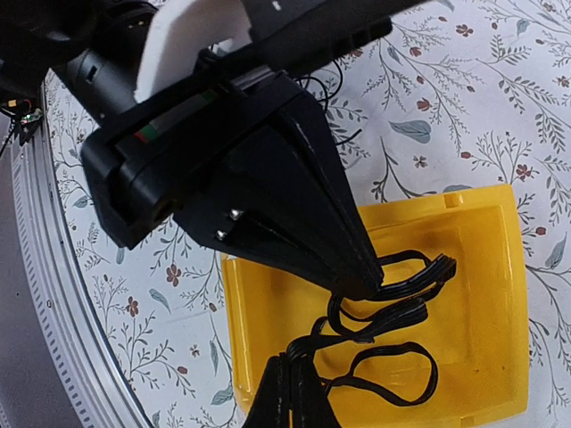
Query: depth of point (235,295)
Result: approx. 0.191 m
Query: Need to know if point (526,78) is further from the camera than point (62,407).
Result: no
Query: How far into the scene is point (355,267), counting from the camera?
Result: approx. 0.107 m
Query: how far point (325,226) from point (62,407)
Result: approx. 0.443 m
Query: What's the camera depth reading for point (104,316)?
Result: approx. 0.271 m
